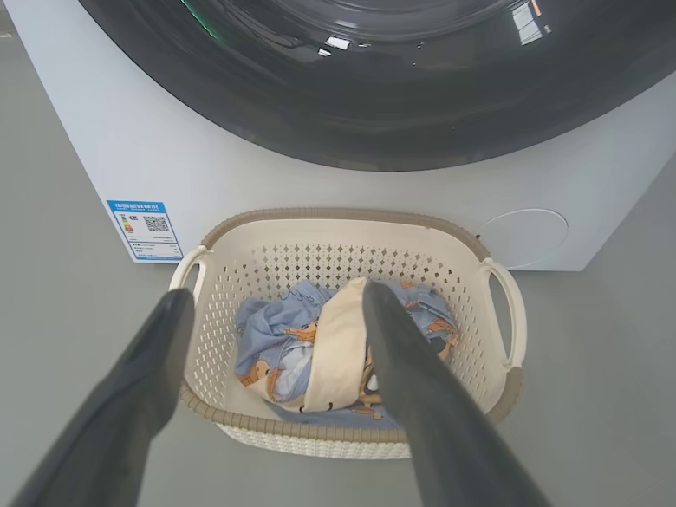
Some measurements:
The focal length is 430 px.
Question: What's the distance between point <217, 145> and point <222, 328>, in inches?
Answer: 7 inches

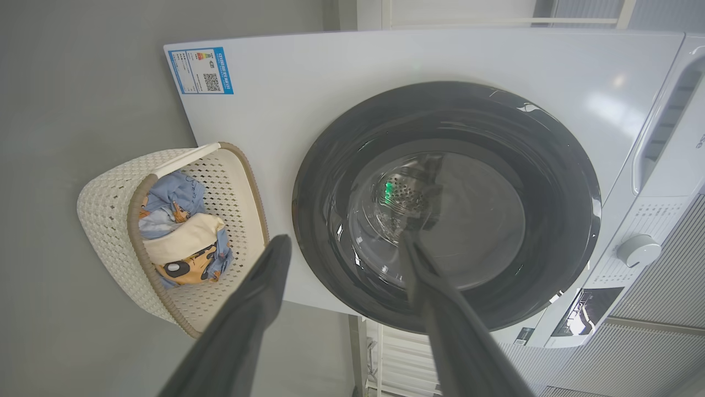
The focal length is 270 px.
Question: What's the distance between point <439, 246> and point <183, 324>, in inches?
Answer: 17 inches

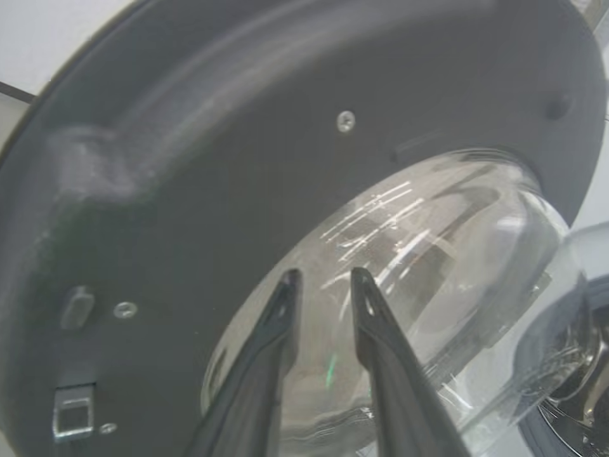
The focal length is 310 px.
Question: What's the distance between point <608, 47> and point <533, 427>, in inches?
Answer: 18 inches

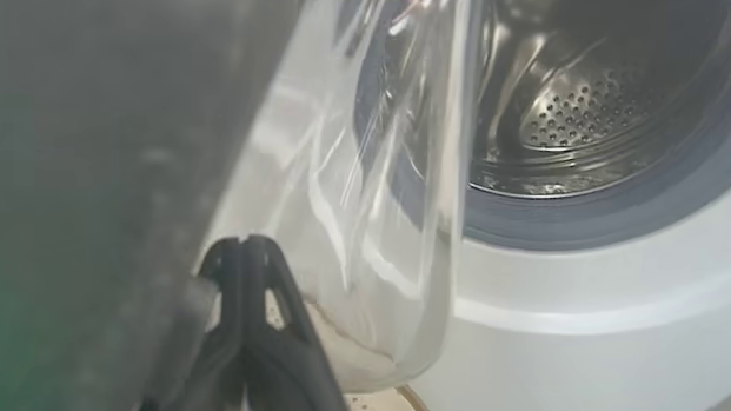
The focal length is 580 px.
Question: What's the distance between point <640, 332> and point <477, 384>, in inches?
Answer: 6 inches

